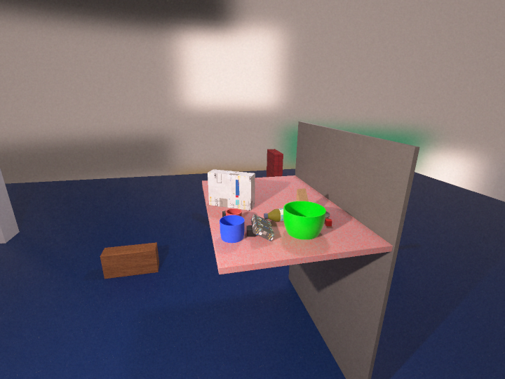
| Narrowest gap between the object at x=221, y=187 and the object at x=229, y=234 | 0.246 metres |
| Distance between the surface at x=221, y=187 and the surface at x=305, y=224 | 0.532 metres |
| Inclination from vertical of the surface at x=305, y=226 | 5° |
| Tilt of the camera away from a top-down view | 71° |
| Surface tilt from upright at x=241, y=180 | 0° |
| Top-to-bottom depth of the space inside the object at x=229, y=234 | 0.076 metres |
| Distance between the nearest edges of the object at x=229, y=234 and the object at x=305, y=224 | 0.173 metres |
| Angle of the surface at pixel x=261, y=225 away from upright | 63° |
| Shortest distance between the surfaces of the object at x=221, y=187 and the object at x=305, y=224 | 0.241 metres |
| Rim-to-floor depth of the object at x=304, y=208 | 0.112 metres |
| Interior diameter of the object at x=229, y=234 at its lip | 0.101 metres |
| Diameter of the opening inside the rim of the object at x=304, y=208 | 0.172 metres |
